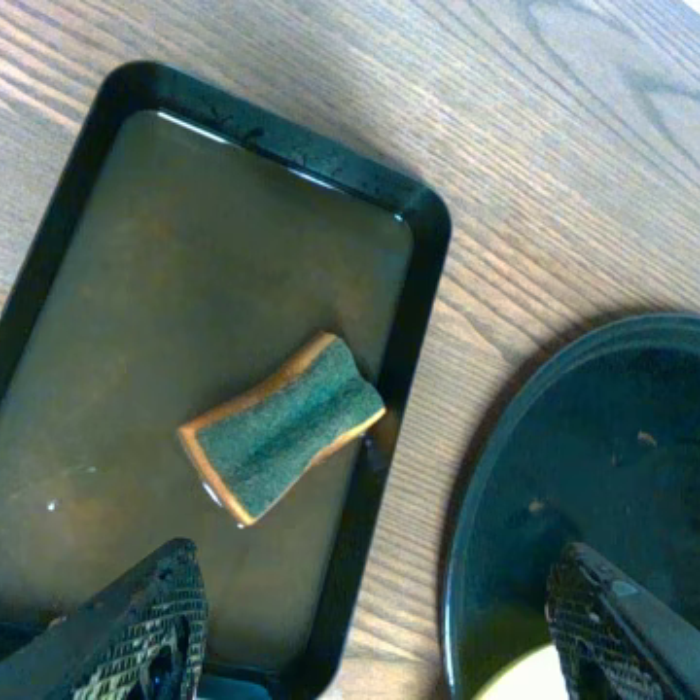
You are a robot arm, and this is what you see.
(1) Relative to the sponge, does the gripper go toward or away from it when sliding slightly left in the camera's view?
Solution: toward
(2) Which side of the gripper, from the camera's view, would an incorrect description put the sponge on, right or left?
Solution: right
